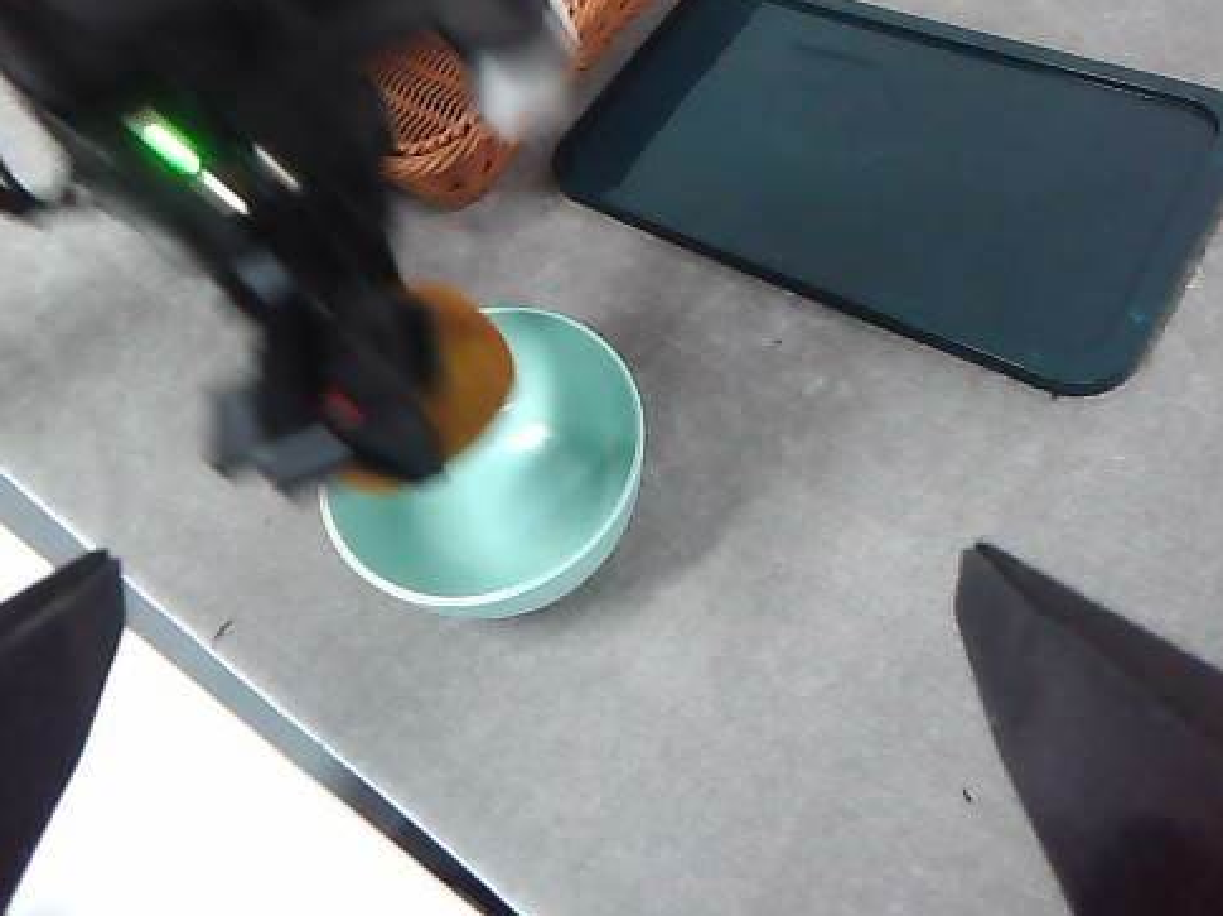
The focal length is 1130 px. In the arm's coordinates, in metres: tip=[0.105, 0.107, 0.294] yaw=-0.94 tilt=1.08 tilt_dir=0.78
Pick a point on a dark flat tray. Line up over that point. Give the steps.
Dark flat tray: at (911, 172)
Where the gripper would land: below the picture
Gap right in the picture: about 0.095 m
Gap up in the picture: about 0.305 m
Picture right, in the arm's axes = (cos(yaw), sin(yaw)) = (cos(-0.94), sin(-0.94)) = (0.590, -0.808)
Picture up, in the arm's axes = (-sin(yaw), cos(yaw)) = (0.808, 0.590)
Move = gap right * picture right + gap up * picture up = 0.095 * (0.590, -0.808) + 0.305 * (0.808, 0.590) = (0.302, 0.103) m
New position = tip + move = (0.105, 0.107) + (0.302, 0.103) = (0.407, 0.210) m
Length of the move = sqrt(0.302^2 + 0.103^2) = 0.319 m
Lined up already (within 0.02 m)? 0.319 >= 0.02, so no
